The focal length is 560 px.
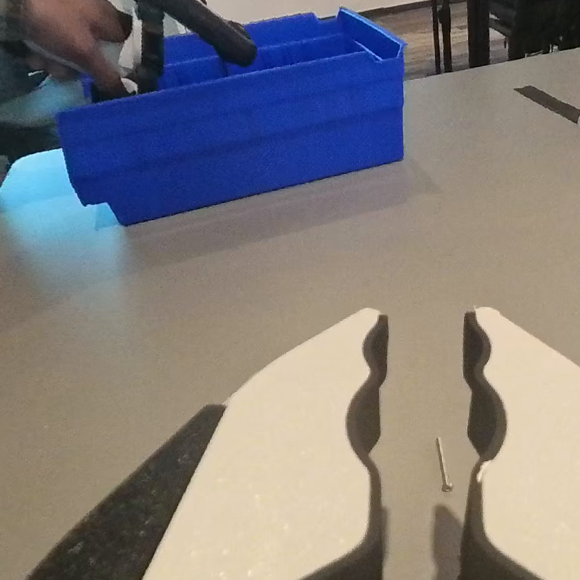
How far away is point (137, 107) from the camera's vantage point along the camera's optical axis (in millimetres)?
486

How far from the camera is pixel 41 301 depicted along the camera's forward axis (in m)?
0.468

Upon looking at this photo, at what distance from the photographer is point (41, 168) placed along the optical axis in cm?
71.8

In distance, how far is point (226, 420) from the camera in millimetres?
94

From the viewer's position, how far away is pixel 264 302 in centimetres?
40.0

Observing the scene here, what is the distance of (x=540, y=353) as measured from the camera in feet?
0.327

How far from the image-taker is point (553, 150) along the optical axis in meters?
0.509

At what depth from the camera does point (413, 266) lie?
15.65 inches

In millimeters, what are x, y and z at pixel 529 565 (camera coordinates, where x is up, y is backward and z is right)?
(-34, -60, 29)

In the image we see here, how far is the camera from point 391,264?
0.404 meters
